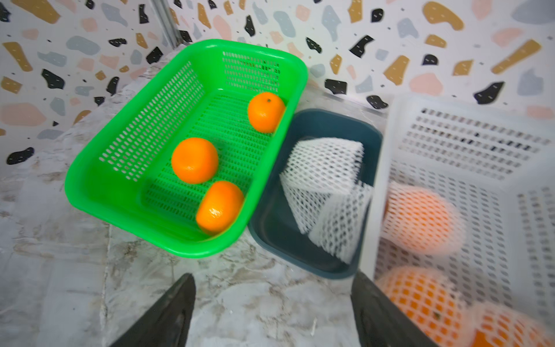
Going by the picture, should the netted oranges be shifted left or right to make it less off-centre? Return JSON. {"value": "left"}
If a grasp were aimed at the exact centre of this view, on which side of the gripper would the netted oranges be, right or left? Return JSON. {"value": "right"}
If air were blown at the green basket at x=105, y=204 from the photo's middle outward, which way would the green basket at x=105, y=204 be pushed, left or right? Return JSON. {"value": "left"}
In standard image coordinates, is the x value of the green basket at x=105, y=204 greater than half the image width? Return JSON. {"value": "no"}
